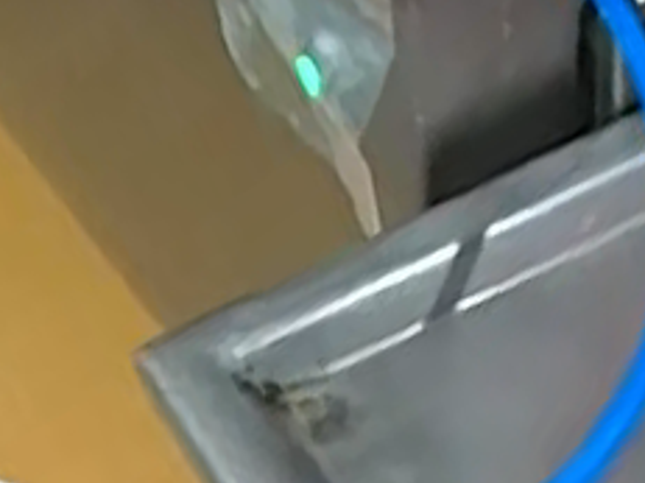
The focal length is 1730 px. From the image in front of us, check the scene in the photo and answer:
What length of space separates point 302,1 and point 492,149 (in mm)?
118

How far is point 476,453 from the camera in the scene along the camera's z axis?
733 mm

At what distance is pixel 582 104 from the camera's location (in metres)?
0.858

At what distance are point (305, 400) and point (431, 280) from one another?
0.083 m

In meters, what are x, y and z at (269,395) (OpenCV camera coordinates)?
(-0.024, 0.070, 0.785)

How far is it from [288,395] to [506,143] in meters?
0.174

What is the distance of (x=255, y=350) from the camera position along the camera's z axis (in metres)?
0.786

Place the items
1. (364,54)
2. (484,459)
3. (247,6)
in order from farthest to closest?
(247,6), (364,54), (484,459)

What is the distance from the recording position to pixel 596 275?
0.825 m

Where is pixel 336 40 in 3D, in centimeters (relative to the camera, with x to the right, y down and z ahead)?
(0.7, -9.7, 83.9)

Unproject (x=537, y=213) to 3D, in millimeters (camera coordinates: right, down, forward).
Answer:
(103, -13, 832)

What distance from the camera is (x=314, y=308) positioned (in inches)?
31.45

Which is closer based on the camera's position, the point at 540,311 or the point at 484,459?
the point at 484,459

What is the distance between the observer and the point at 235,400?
771 mm

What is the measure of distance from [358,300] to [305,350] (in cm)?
3.5

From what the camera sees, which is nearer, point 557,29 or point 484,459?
point 484,459

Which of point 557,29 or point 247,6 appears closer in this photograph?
point 557,29

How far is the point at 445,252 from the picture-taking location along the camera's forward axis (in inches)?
31.99

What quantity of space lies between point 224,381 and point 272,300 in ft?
0.165

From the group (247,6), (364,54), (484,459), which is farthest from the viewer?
(247,6)

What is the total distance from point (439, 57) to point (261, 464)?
0.207 metres

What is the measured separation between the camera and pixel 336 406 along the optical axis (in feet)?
2.566

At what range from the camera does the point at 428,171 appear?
0.846 m
